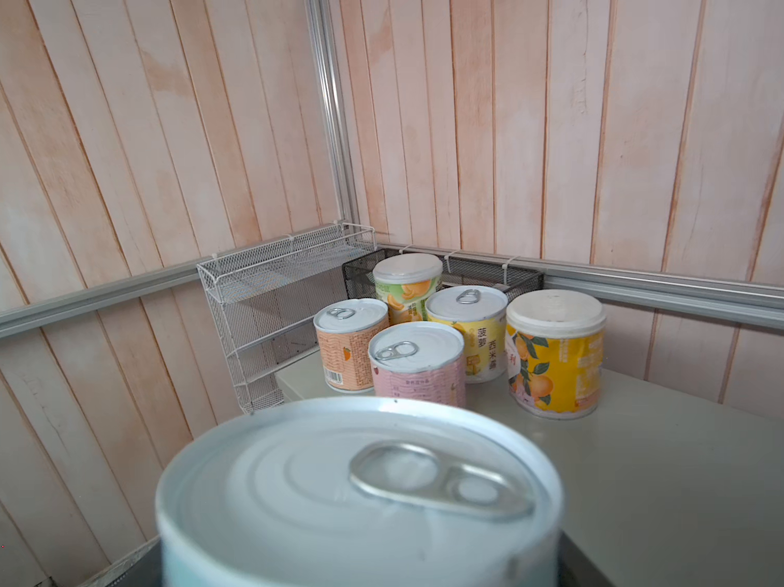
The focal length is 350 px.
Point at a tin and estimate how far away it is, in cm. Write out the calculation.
Pixel: (416, 352)
Opposite edges: (371, 364), (464, 364)
Size in the image = 464 - 371 = 93 px
Physical size ≈ 6.7 cm
Depth = focal length * physical size / size in the image = 350 * 6.7 / 93 = 25.2 cm
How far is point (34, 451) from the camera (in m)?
0.57
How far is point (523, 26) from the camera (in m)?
0.43
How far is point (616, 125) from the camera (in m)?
0.39
